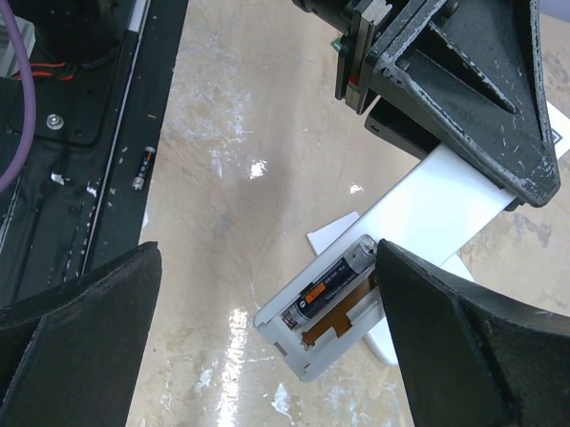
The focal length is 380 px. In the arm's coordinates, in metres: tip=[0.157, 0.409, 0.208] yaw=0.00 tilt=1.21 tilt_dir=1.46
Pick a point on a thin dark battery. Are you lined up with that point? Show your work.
Thin dark battery: at (146, 164)
Where the gripper would land if lowered vertically: (208, 290)
Offset right in the picture ≈ -0.063 m
Offset up in the picture ≈ 0.114 m
Picture right, in the arm's axes = (cos(yaw), sin(yaw)) = (cos(0.00), sin(0.00)) = (1.000, 0.000)
Picture up, in the arm's axes = (-sin(yaw), cos(yaw)) = (0.000, 1.000)
Move = offset right × picture right + offset up × picture up = -0.063 × (1.000, 0.000) + 0.114 × (0.000, 1.000) = (-0.063, 0.114) m
Goal = tip + move = (0.157, 0.409) + (-0.063, 0.114) = (0.094, 0.523) m
Length of the move = √((-0.063)² + 0.114²) = 0.130 m
Lined up (within 0.02 m)? 0.130 ≥ 0.02, so no
